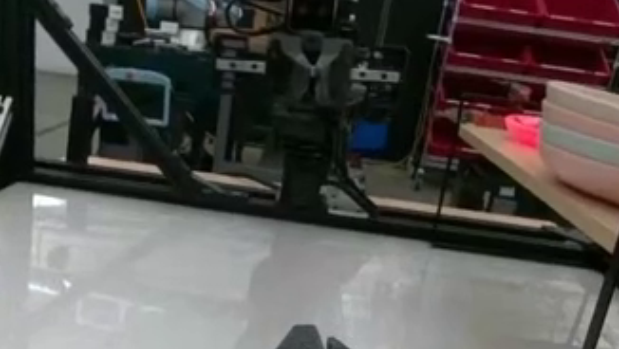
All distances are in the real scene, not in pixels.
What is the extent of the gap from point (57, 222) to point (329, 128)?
0.316m

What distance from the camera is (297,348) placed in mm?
92

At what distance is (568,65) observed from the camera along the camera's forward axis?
4.212m

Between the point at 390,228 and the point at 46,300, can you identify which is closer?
the point at 46,300

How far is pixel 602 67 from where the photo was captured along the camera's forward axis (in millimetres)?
4233

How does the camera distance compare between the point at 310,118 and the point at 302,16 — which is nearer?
the point at 302,16

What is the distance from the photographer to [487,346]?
1.672ft

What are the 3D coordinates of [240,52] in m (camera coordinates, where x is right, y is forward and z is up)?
(-0.066, 0.588, 0.113)

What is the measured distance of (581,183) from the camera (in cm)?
41.8

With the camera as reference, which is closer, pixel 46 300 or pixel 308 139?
pixel 46 300

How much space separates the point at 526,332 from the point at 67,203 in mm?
496

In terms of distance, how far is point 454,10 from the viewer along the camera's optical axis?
4.162 m

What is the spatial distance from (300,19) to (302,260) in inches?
9.22

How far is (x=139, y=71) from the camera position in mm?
2666

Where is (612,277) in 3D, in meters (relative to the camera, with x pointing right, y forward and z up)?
(0.162, 0.341, -0.056)

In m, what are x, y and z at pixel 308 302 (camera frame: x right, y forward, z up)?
(-0.002, 0.533, -0.112)

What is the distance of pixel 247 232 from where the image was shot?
68.4cm

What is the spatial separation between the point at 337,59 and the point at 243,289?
220mm

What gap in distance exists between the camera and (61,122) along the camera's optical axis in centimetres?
85.3

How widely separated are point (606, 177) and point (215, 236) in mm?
394

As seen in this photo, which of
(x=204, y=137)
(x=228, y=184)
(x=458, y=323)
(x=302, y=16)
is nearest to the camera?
(x=458, y=323)

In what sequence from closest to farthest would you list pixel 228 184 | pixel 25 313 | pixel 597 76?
1. pixel 25 313
2. pixel 228 184
3. pixel 597 76

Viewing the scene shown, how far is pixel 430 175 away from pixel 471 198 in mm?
949
